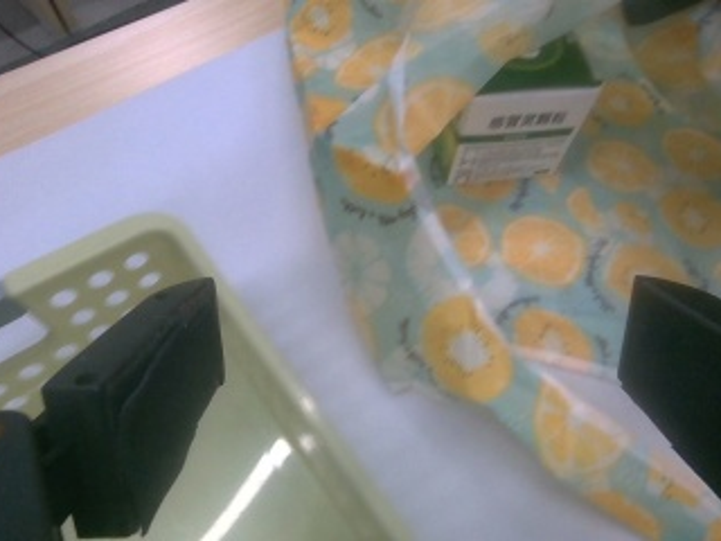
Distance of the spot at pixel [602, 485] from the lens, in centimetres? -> Looks like 22.0 cm.
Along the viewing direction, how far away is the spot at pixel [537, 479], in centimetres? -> Its depth is about 23.6 cm.
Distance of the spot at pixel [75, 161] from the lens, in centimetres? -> That's 31.6 cm.
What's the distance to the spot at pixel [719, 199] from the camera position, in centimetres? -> I'd estimate 31.8 cm.
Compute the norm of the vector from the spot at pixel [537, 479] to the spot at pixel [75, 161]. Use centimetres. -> About 32.9 cm.
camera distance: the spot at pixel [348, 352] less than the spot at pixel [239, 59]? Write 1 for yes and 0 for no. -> 1
